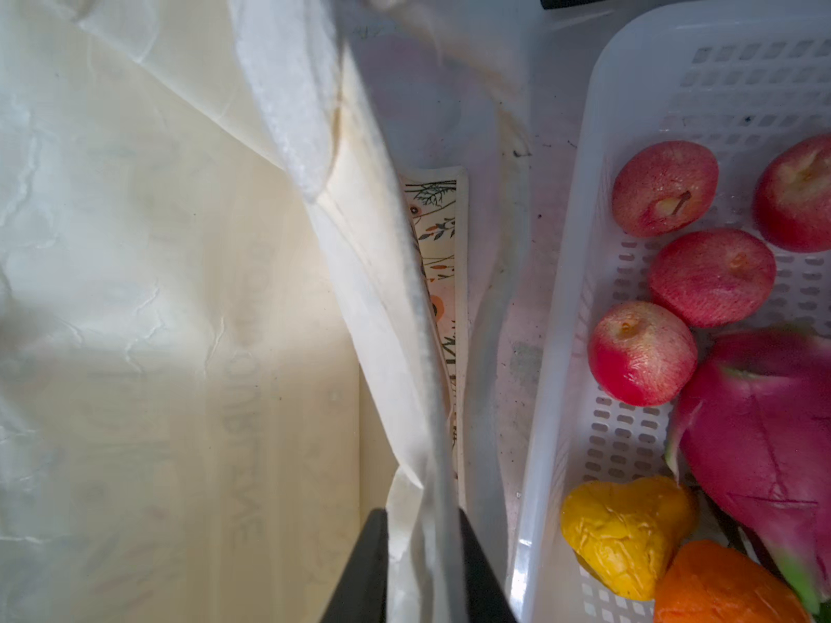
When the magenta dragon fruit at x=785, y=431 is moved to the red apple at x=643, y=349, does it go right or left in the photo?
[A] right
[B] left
B
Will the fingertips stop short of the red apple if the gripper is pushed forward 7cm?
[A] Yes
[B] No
A
